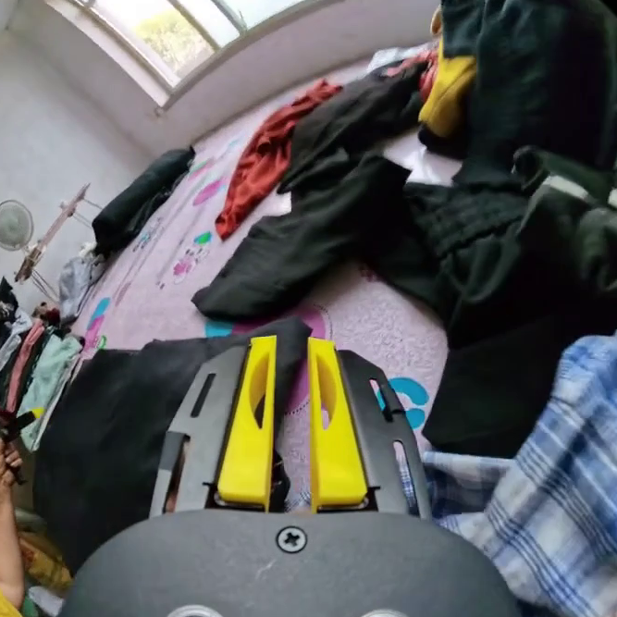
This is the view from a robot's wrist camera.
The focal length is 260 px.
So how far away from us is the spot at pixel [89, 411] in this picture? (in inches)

14.1 inches.

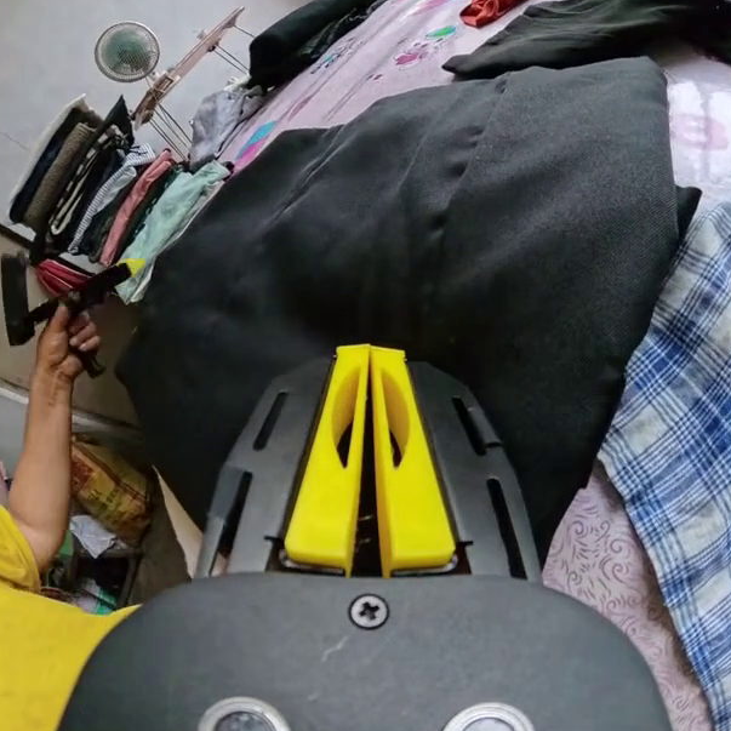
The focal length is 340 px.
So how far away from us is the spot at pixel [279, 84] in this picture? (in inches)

39.6 inches.

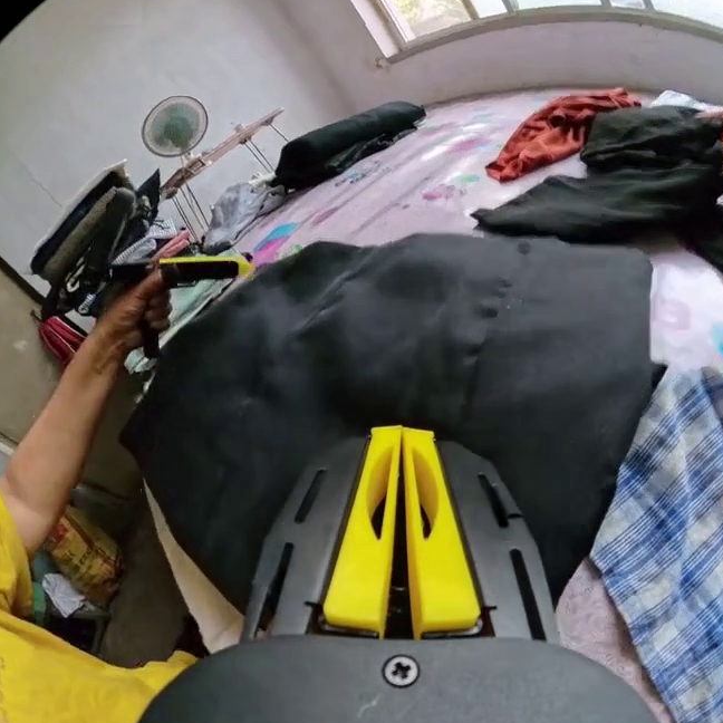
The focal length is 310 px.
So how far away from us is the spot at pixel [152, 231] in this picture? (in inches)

36.0 inches.

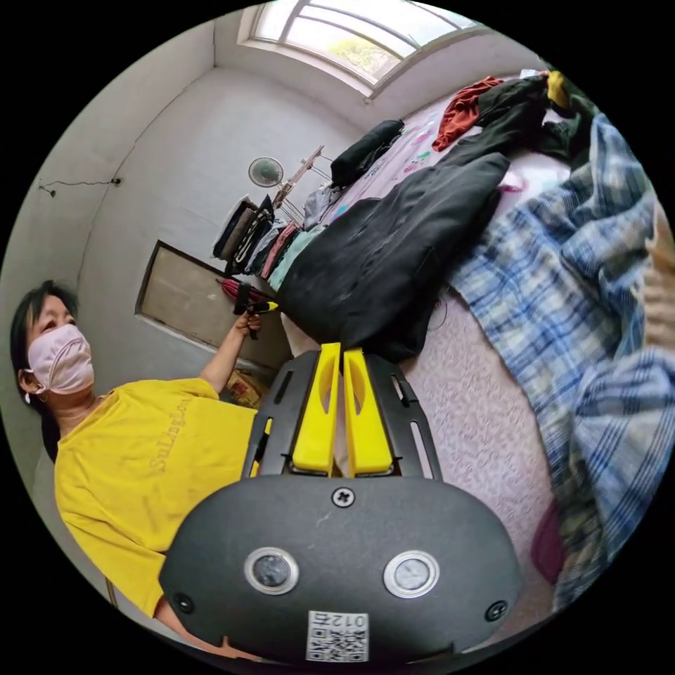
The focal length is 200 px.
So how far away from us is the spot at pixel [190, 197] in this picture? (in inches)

59.0 inches.

